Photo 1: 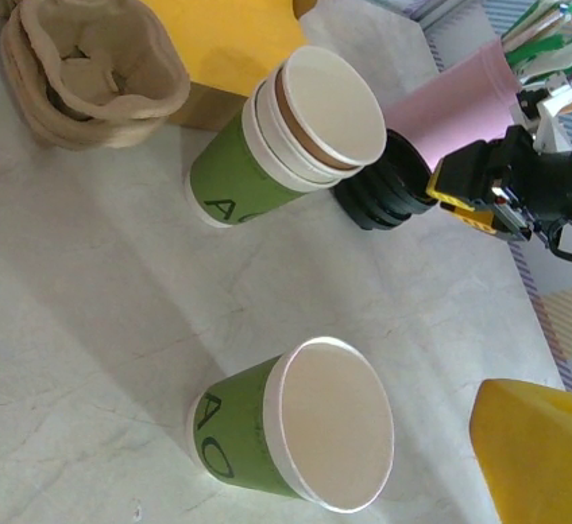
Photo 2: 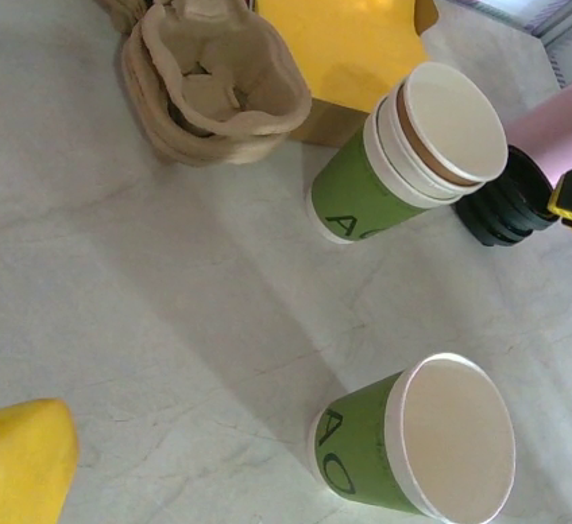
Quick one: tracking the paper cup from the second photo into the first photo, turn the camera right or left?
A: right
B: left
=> B
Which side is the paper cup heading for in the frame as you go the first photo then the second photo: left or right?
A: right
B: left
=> A
